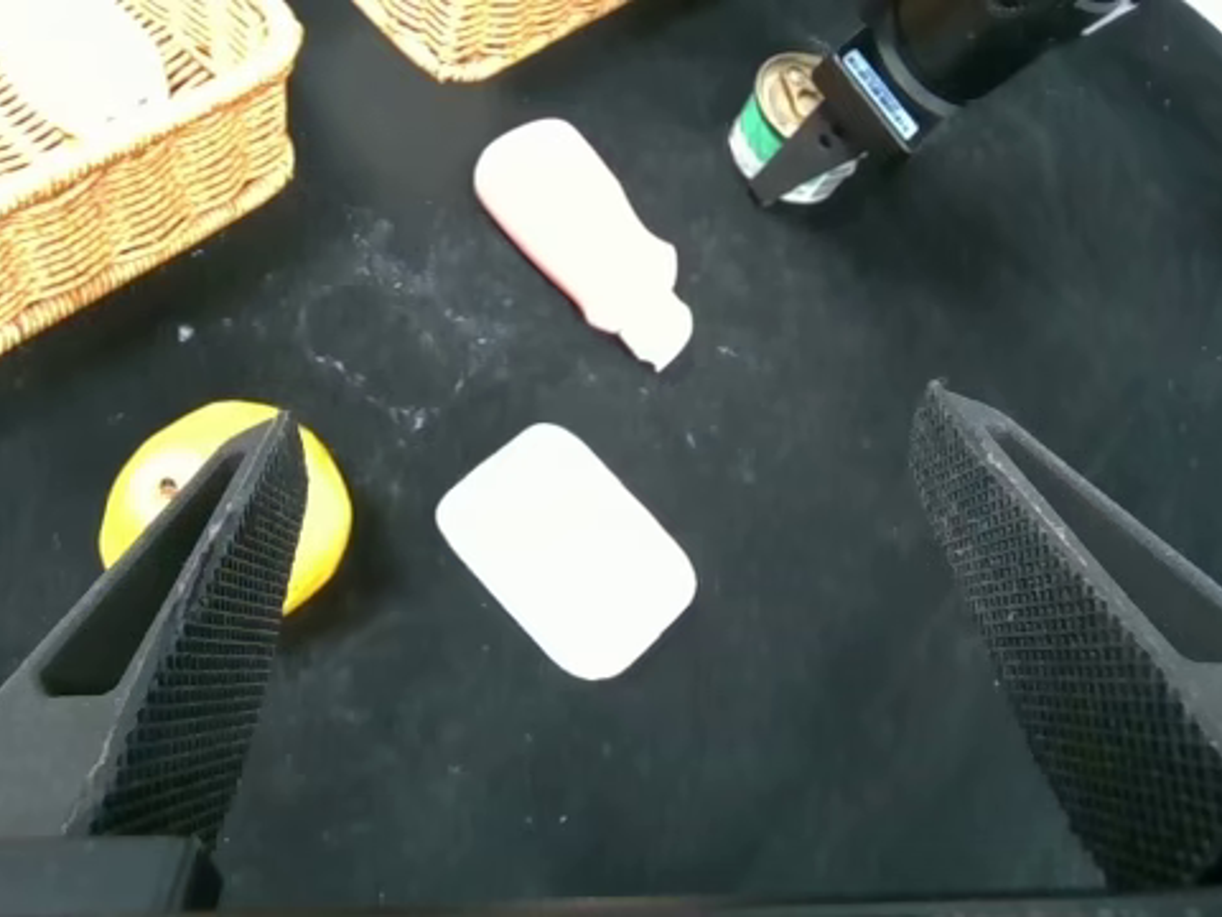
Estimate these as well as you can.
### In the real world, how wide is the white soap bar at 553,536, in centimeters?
8.8

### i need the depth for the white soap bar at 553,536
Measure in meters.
0.294

